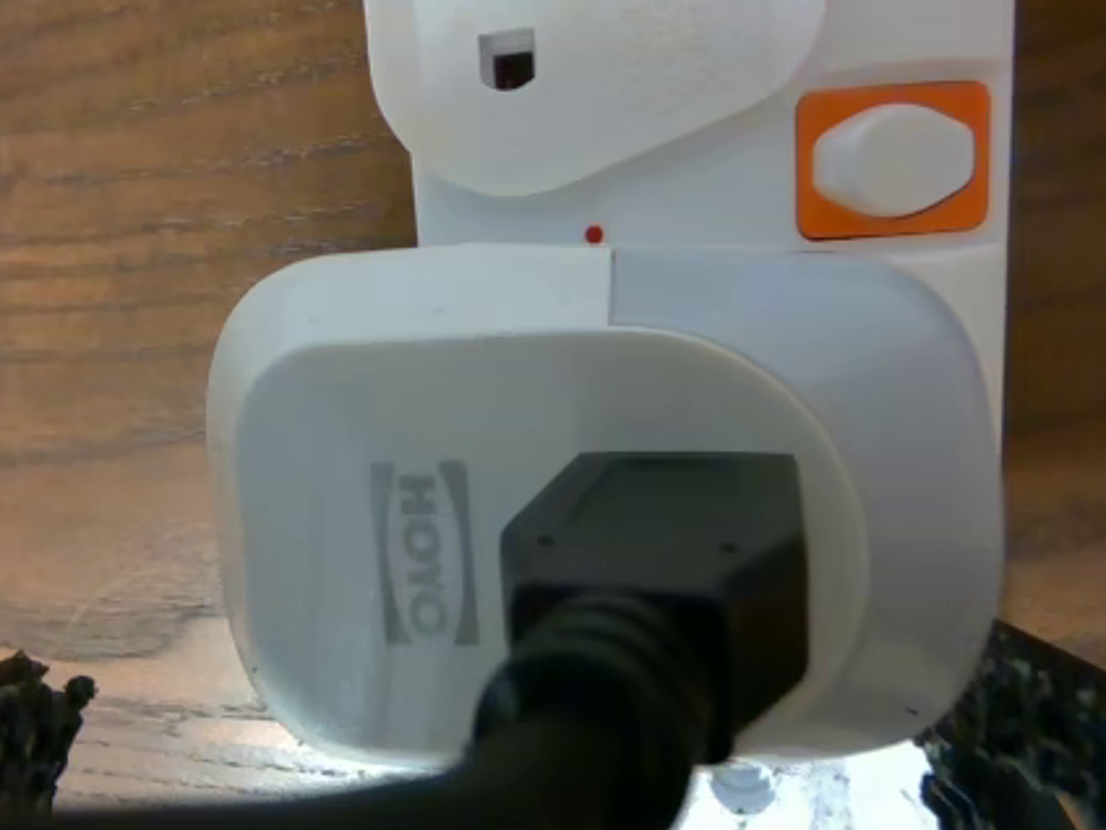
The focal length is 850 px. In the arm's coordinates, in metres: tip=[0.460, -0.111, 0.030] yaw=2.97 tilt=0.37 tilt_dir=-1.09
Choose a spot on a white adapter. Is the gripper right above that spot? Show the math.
White adapter: pixel (705, 100)
Going straight down, the gripper lands at: (444, 706)
Gap right in the picture ≈ 0.026 m
Gap up in the picture ≈ 0.066 m
Picture right, in the arm's axes = (cos(yaw), sin(yaw)) = (cos(2.97), sin(2.97)) = (-0.985, 0.171)
Picture up, in the arm's axes = (-sin(yaw), cos(yaw)) = (-0.171, -0.985)
Move = gap right × picture right + gap up × picture up = 0.026 × (-0.985, 0.171) + 0.066 × (-0.171, -0.985) = (-0.037, -0.061) m
New position = tip + move = (0.460, -0.111) + (-0.037, -0.061) = (0.423, -0.172) m
Length of the move = √((-0.037)² + (-0.061)²) = 0.071 m
Lined up (within 0.02 m)? 0.071 ≥ 0.02, so no
